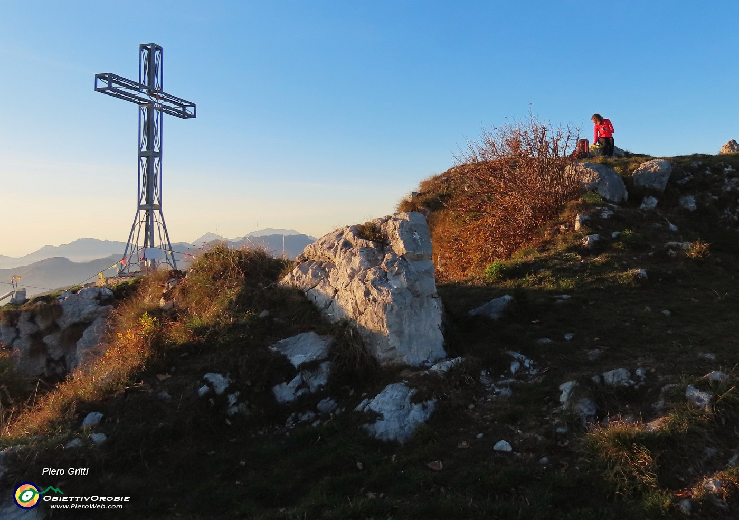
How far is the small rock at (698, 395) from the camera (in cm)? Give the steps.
Edges: (685, 392), (710, 402)
Actual span ≈ 31.7 cm
Apparent span = sqrt((710 - 685)^2 + (402 - 392)^2) = 27 px
Focal length ≈ 450 px
Distance from the camera = focal length * actual span / apparent span = 450 * 31.7 / 27 = 528.3 cm
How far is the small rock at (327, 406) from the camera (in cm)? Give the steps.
Edges: (316, 405), (337, 405)
Actual span ≈ 29.5 cm
Apparent span = 337 - 316 = 21 px
Distance from the camera = focal length * actual span / apparent span = 450 * 29.5 / 21 = 632.1 cm
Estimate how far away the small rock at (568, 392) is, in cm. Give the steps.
Edges: (574, 380), (561, 403)
Actual span ≈ 35.7 cm
Apparent span = sqrt((574 - 561)^2 + (403 - 380)^2) = 26 px
Distance from the camera = focal length * actual span / apparent span = 450 * 35.7 / 26 = 617.9 cm
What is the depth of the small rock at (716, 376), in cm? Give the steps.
Edges: (703, 376), (729, 376)
Actual span ≈ 31.0 cm
Apparent span = 729 - 703 = 26 px
Distance from the camera = focal length * actual span / apparent span = 450 * 31.0 / 26 = 536.5 cm
